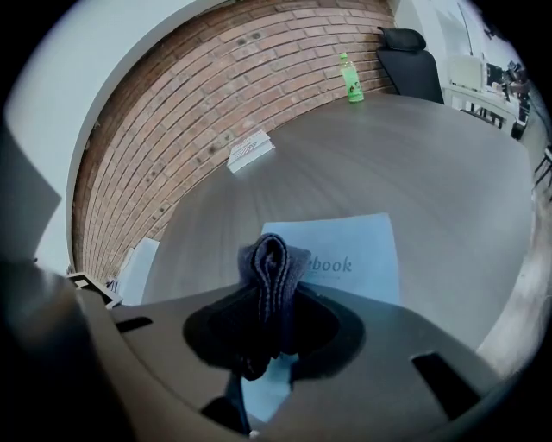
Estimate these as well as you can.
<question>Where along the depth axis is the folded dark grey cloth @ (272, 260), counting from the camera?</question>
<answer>The depth is 9.9 cm.</answer>
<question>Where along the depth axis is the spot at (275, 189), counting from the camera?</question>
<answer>The depth is 24.3 cm.</answer>
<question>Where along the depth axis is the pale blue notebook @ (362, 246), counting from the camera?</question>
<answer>The depth is 10.5 cm.</answer>
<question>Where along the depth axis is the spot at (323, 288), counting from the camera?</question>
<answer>The depth is 10.3 cm.</answer>
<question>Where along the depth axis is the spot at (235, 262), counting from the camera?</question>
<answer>The depth is 18.1 cm.</answer>
